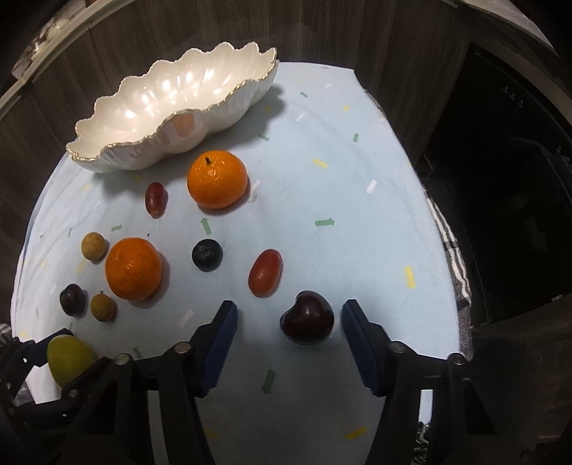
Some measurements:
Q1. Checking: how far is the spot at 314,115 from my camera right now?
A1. 21.7 centimetres.

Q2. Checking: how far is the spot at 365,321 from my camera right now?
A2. 9.5 centimetres.

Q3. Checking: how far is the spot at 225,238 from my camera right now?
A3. 15.4 centimetres.

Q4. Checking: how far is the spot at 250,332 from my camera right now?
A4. 12.5 centimetres.

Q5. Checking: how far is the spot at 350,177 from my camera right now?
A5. 17.3 centimetres.

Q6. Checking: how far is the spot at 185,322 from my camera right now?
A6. 12.7 centimetres.

